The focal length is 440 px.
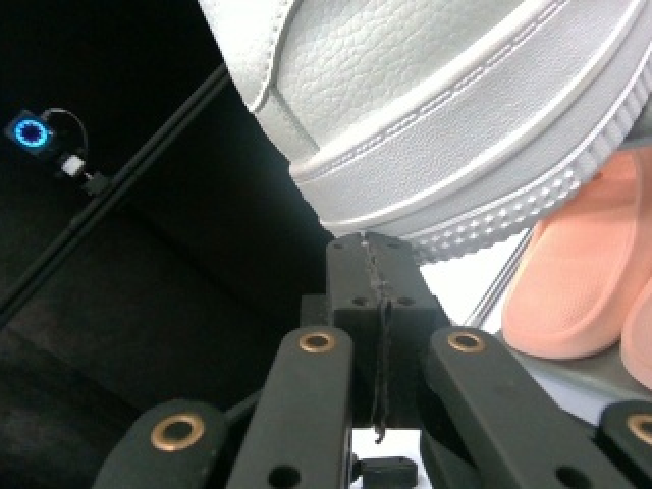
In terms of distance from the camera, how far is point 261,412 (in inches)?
2.24

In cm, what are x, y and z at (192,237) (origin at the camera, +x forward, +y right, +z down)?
(113.4, -34.2, -1.8)

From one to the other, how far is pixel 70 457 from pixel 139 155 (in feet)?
2.364

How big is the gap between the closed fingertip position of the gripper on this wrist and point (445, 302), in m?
0.347

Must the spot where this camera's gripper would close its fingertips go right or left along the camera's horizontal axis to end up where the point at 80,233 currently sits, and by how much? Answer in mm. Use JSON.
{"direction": "left", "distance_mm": 556}

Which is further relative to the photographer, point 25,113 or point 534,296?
point 25,113

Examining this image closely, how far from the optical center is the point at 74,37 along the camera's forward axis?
96.5 cm

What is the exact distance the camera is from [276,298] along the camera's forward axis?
123.9 cm

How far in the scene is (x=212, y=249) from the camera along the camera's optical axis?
45.56 inches

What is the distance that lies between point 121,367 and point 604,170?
1.074m

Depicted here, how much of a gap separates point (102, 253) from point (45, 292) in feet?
0.476

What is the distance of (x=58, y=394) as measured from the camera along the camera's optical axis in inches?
39.78

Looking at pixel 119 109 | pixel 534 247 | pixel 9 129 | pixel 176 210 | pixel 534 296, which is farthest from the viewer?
pixel 176 210

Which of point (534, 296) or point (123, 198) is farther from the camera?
point (123, 198)

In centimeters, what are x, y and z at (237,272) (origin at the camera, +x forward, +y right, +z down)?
(118.9, -23.8, 7.4)

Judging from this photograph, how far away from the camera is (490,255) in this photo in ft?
1.416

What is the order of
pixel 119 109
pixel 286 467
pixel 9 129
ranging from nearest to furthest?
pixel 286 467
pixel 9 129
pixel 119 109

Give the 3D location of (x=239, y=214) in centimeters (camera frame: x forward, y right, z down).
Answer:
(117.0, -22.8, -7.8)

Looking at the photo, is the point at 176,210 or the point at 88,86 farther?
the point at 176,210

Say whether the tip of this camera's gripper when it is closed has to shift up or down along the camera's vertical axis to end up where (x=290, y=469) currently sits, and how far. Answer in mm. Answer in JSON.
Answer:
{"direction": "down", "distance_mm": 19}

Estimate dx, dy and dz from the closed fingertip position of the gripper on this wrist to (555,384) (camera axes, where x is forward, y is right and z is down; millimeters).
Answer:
(178, 142, 86)

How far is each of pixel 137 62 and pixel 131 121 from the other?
0.138 m

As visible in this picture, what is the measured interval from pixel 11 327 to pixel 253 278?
559 millimetres

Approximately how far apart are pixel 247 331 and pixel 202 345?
0.406ft

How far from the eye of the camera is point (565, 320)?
281mm

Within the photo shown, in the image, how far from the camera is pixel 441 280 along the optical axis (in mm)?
467

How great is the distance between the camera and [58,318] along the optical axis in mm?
1006
